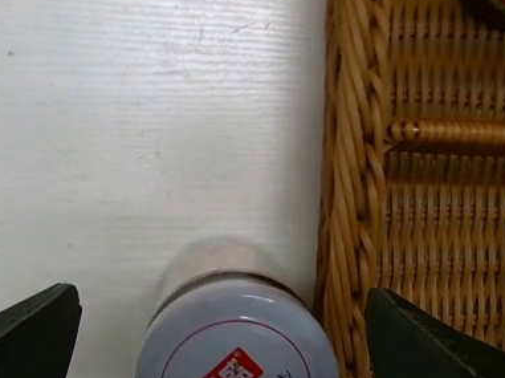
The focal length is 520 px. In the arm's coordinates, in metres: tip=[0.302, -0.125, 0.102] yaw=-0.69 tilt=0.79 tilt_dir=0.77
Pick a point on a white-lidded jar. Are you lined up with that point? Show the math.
White-lidded jar: at (236, 376)
Going straight down, the gripper lands at: (219, 298)
Offset right in the image: about 0.004 m
Offset up in the image: about -0.022 m
Image right, in the arm's axes = (cos(yaw), sin(yaw)) = (cos(-0.69), sin(-0.69)) = (0.771, -0.637)
Image up, in the arm's axes = (-sin(yaw), cos(yaw)) = (0.637, 0.771)
Move = offset right * image right + offset up * image up = 0.004 * (0.771, -0.637) + (-0.022) * (0.637, 0.771) = (-0.011, -0.020) m
Goal = tip + move = (0.302, -0.125) + (-0.011, -0.020) = (0.291, -0.145) m
Length of the move = sqrt((-0.011)^2 + (-0.020)^2) = 0.023 m
Lined up (within 0.02 m)? 0.023 >= 0.02, so no
